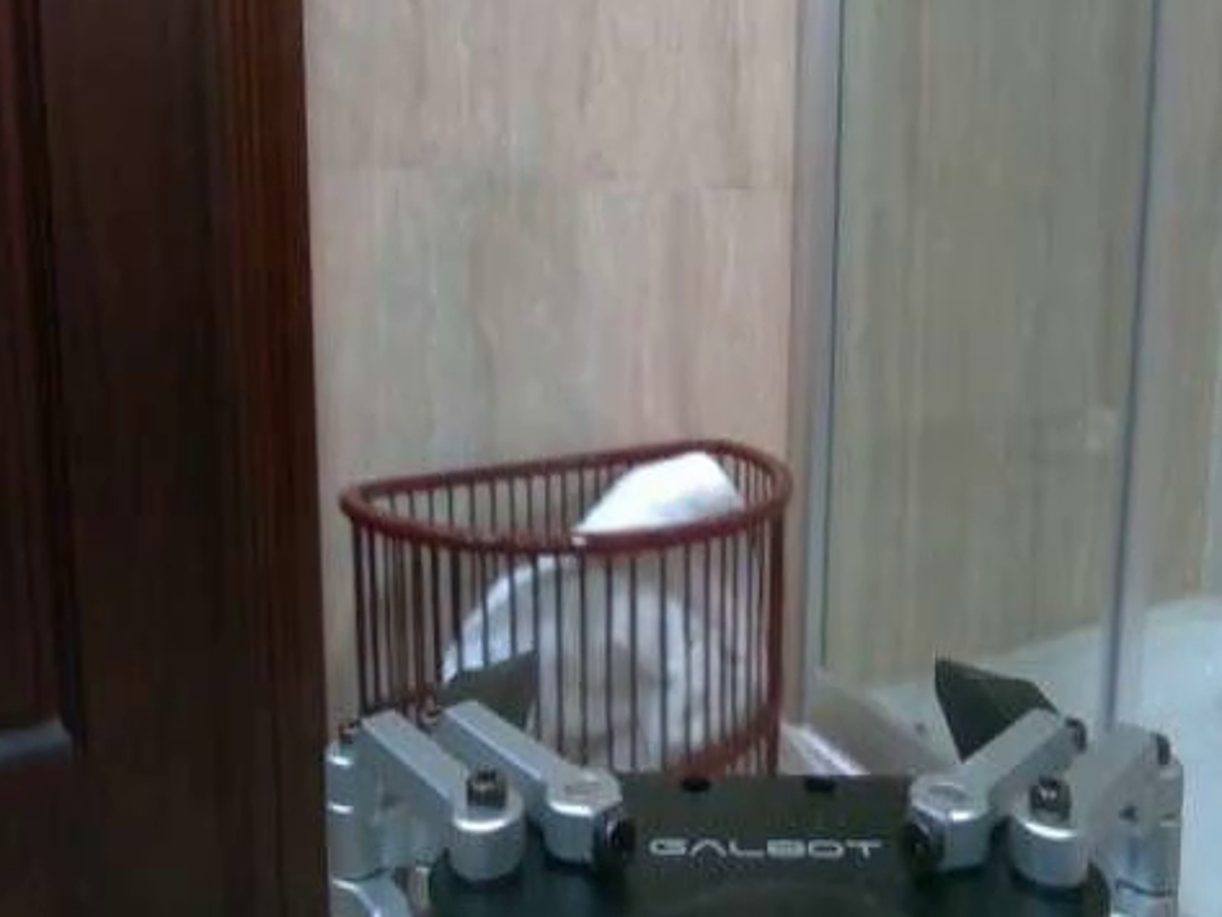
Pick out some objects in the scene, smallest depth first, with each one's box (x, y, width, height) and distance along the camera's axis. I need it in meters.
white towel: [442, 452, 318, 318]; 0.604 m
red wire basket: [341, 442, 450, 333]; 0.607 m

